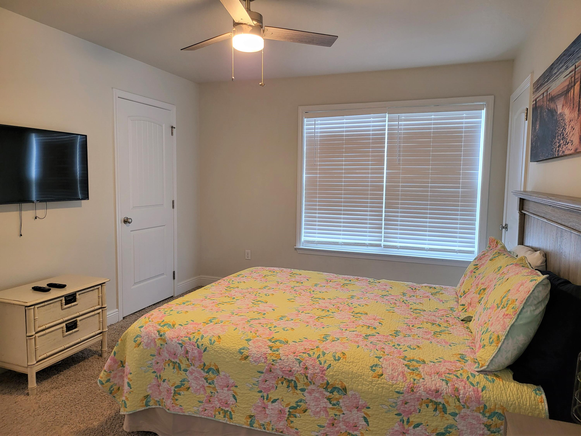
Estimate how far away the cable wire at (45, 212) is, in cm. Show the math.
Edge pixels: (35, 201), (35, 220)
True size ≈ 13.4 cm
Size in pixels = 220 − 201 = 19 px
Focal length ≈ 400 px
Distance from the camera = focal length × true size / size in pixels = 400 × 13.4 / 19 = 282.1 cm
